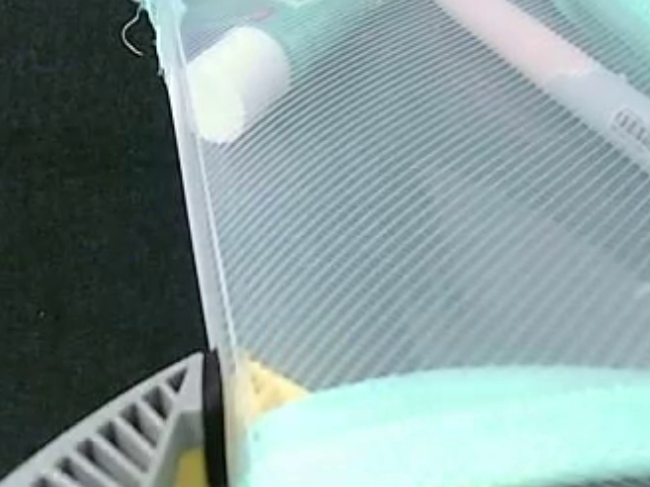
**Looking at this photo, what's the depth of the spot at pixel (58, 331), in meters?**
I'd say 0.258 meters.

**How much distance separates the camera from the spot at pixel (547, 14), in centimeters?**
About 27.5 centimeters from the camera.

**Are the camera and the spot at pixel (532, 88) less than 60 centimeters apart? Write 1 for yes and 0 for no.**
1

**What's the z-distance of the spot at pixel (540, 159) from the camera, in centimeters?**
25.3 centimeters from the camera.

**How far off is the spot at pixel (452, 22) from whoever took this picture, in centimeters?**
The spot at pixel (452, 22) sits about 28.1 centimeters away.

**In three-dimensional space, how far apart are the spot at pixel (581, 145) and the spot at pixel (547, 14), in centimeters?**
Approximately 4.9 centimeters.

